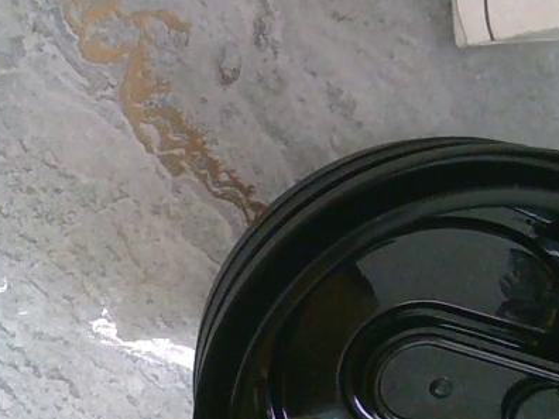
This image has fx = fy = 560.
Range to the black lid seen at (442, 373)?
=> 10.4 cm
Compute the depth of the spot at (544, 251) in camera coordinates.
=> 10.0 cm
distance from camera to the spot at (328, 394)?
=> 10.2 cm
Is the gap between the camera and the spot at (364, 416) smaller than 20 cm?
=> yes
